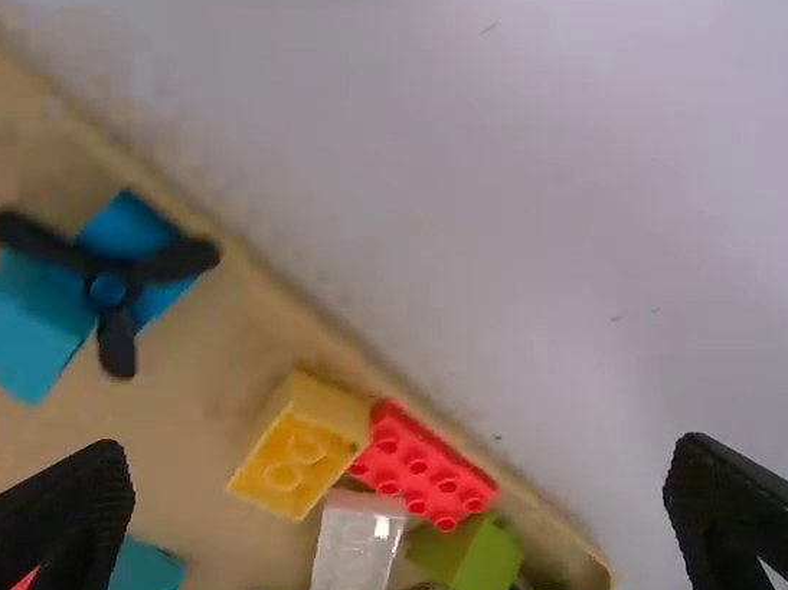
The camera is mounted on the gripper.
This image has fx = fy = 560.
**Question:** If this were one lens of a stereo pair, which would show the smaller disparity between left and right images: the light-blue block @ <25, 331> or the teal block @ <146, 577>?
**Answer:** the teal block

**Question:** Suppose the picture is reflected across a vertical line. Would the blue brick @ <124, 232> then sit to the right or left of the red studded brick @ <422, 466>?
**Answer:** right

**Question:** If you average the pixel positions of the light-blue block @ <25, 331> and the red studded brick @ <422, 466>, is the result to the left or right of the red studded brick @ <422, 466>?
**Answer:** left

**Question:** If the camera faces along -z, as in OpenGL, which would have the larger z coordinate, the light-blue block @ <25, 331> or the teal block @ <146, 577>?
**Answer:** the light-blue block

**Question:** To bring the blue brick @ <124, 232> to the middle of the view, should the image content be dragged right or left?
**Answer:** right

